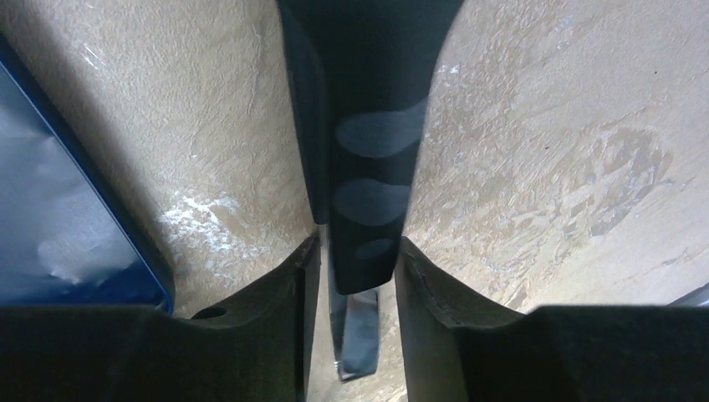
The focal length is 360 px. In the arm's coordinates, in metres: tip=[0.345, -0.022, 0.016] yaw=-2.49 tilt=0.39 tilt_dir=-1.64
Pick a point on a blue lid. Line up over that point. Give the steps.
Blue lid: pixel (79, 257)
Where the gripper would land: (357, 244)
Error right in the image ≈ -0.098 m
Error up in the image ≈ 0.013 m, after correcting for the viewing angle (in raw pixels, the point is below the landing spot)
Image right, in the arm's axes = (cos(yaw), sin(yaw)) = (cos(-2.49), sin(-2.49)) = (-0.795, -0.606)
Image up, in the arm's axes = (-sin(yaw), cos(yaw)) = (0.606, -0.795)
Move = error right × image right + error up × image up = -0.098 × (-0.795, -0.606) + 0.013 × (0.606, -0.795) = (0.086, 0.049) m
New position = tip + move = (0.345, -0.022) + (0.086, 0.049) = (0.431, 0.027) m
Length of the move = √(0.086² + 0.049²) = 0.099 m
Lined up already (within 0.02 m)? 0.099 ≥ 0.02, so no
